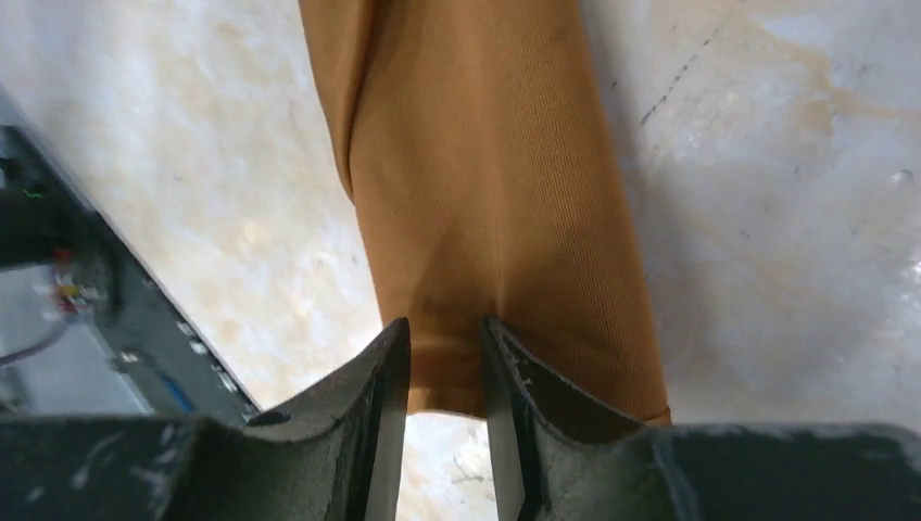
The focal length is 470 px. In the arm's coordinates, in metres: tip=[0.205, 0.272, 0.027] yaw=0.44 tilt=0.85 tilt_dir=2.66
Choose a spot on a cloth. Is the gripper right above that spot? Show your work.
Cloth: pixel (455, 78)
Spot straight below the gripper: (452, 326)
Gap right in the image ≈ 0.000 m
Gap up in the image ≈ 0.075 m
Image right, in the arm's axes = (cos(yaw), sin(yaw)) = (cos(0.44), sin(0.44)) = (0.905, 0.426)
Image up, in the arm's axes = (-sin(yaw), cos(yaw)) = (-0.426, 0.905)
Move = gap right * image right + gap up * image up = 0.000 * (0.905, 0.426) + 0.075 * (-0.426, 0.905) = (-0.032, 0.068) m
Goal = tip + move = (0.205, 0.272) + (-0.032, 0.068) = (0.173, 0.340) m
Length of the move = sqrt((-0.032)^2 + 0.068^2) = 0.075 m
Lined up (within 0.02 m)? 0.075 >= 0.02, so no
